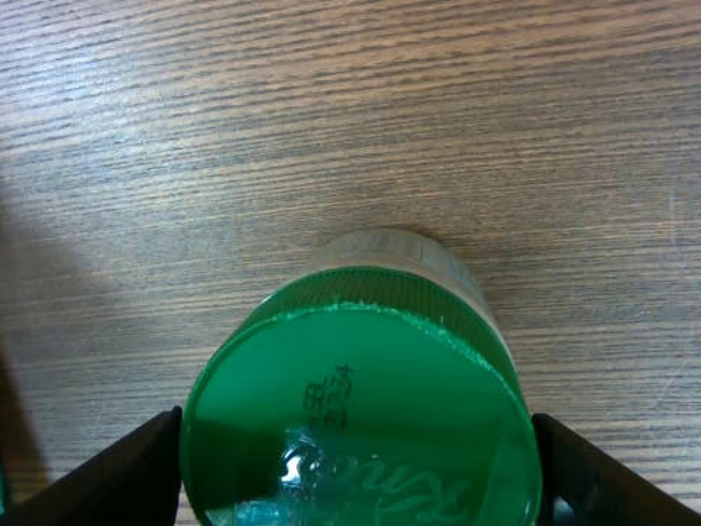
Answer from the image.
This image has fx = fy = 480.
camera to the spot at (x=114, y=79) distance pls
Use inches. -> 6.3 inches
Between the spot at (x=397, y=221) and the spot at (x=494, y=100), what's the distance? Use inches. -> 1.9 inches
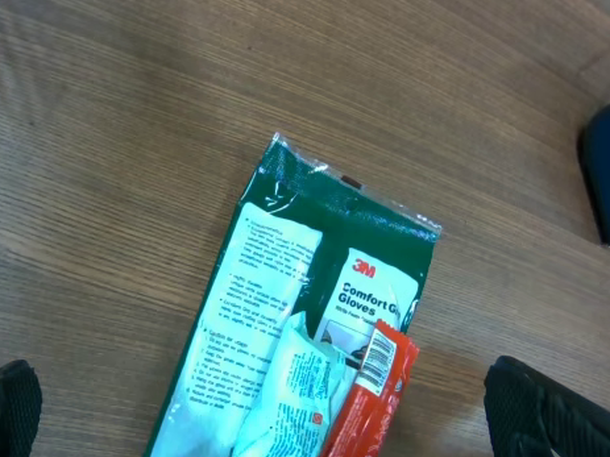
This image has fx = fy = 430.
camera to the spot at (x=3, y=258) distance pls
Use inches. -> 8.0 inches
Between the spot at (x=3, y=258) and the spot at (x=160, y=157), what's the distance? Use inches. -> 3.9 inches
